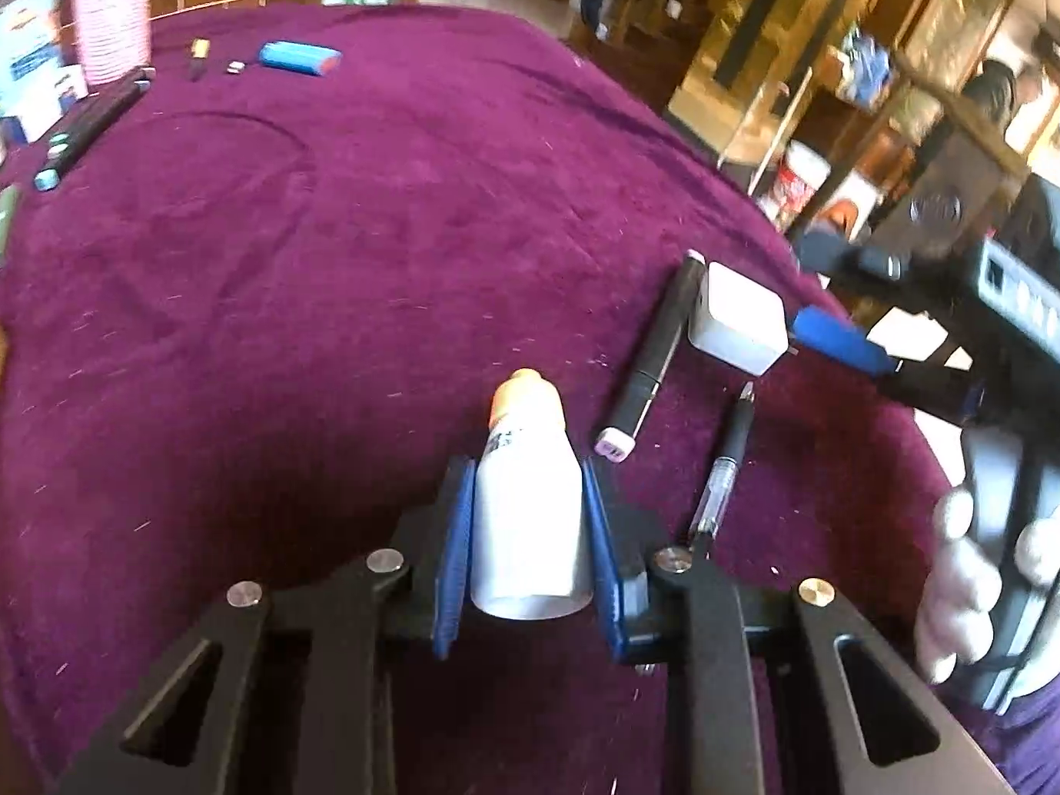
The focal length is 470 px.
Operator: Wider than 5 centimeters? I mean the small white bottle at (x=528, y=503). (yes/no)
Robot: No.
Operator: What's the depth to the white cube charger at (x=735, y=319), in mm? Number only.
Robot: 219
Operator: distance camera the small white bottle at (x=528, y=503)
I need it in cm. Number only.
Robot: 9.7
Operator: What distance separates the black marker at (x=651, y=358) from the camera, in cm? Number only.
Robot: 20.6
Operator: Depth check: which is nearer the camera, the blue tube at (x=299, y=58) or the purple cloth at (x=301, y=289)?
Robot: purple cloth
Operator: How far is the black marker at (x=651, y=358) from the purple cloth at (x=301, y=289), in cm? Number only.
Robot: 15.8
